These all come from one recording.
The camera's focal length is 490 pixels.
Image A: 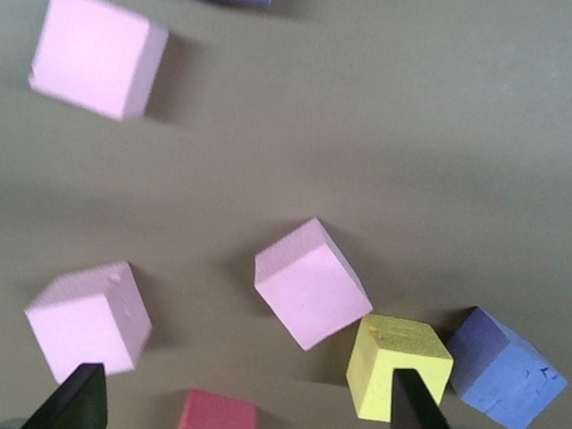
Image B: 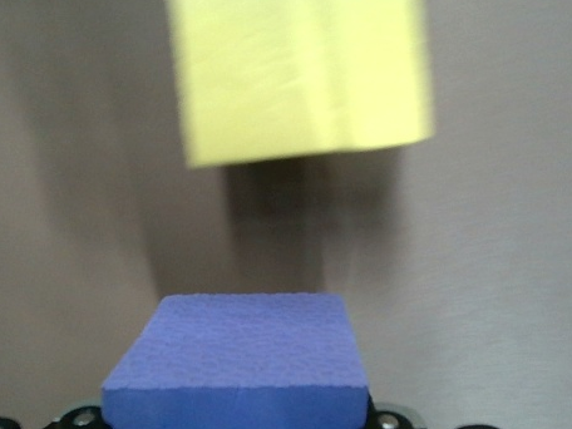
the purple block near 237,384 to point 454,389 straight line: 11.5 cm.
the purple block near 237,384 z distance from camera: 10.8 cm.
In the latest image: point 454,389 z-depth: 18.9 cm.
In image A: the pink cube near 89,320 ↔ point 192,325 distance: 9.6 cm.
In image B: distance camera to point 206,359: 12.0 cm.
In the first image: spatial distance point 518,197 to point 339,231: 14.8 cm.
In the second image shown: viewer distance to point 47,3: 19.2 cm.
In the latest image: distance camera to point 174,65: 18.8 cm.
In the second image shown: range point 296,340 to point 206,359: 2.5 cm.
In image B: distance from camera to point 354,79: 11.4 cm.
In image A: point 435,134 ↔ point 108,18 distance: 24.7 cm.
